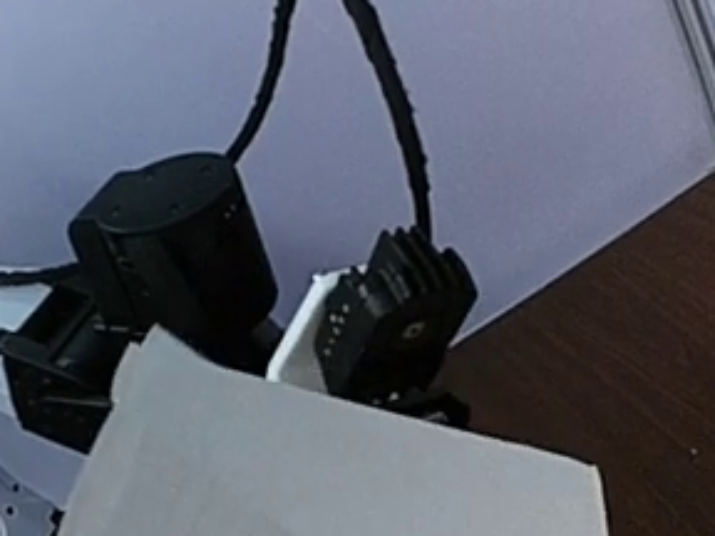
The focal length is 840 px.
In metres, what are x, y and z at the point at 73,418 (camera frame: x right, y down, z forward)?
(-0.123, 0.065, 0.347)

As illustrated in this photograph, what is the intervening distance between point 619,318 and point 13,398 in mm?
518

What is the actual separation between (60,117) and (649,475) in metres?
0.540

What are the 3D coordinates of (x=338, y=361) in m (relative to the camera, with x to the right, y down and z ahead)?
(-0.005, 0.027, 0.244)

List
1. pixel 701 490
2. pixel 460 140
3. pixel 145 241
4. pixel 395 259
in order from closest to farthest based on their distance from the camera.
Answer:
pixel 395 259, pixel 145 241, pixel 701 490, pixel 460 140

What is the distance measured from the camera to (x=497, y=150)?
802 millimetres

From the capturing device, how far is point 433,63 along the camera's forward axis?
2.473 feet

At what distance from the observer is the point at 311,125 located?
0.738m

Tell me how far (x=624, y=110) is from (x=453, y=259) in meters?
0.659

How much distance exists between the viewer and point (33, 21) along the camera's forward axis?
2.087ft

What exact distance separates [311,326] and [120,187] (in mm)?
120

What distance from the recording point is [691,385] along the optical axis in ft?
1.985

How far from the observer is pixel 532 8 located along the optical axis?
2.508 feet

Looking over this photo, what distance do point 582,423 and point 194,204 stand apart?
429 millimetres

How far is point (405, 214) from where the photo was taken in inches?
31.26

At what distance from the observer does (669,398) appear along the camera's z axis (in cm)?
60.5

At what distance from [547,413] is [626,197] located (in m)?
0.311

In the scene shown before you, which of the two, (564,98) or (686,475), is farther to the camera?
(564,98)

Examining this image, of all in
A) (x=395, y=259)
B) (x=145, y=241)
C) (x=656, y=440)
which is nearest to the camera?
(x=395, y=259)

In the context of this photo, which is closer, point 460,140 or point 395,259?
point 395,259

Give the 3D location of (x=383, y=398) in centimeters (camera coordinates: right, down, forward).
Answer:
(0.9, 4.2, 27.0)

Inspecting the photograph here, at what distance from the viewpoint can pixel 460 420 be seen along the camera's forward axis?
304 mm

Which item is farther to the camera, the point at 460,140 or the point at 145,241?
the point at 460,140
